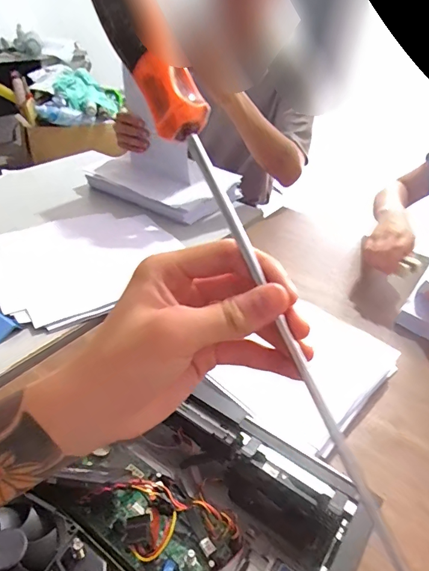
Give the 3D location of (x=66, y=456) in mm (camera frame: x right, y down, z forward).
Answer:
(-81, 93, 214)

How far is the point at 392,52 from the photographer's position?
113.7 cm

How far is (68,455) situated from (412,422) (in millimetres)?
462

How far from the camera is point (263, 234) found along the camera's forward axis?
0.863 m

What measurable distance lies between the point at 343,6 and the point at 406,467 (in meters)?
1.063

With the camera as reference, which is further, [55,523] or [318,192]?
[318,192]

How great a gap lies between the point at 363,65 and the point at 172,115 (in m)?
1.150

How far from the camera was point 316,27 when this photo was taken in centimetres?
107.2

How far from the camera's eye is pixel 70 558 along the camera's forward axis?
0.308 m

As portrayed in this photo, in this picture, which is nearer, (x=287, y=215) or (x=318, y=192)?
(x=287, y=215)

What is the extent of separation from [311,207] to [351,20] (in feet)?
1.718

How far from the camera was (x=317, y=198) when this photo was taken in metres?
1.398

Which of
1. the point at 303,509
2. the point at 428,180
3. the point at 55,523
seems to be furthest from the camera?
the point at 428,180

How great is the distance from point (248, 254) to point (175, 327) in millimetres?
56

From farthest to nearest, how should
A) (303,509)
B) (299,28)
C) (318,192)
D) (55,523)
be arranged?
(318,192), (299,28), (303,509), (55,523)

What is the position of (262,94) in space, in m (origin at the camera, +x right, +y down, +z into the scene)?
(0.125, -0.514, 1.141)

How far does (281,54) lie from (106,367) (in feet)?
3.680

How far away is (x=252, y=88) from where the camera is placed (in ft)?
3.745

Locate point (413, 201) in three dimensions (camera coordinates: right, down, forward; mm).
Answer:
(451, -190, 973)

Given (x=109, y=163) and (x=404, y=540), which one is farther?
(x=109, y=163)

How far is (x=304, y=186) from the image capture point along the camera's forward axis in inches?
54.20

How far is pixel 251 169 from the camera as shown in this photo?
112.5cm

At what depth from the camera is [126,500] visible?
0.398 metres
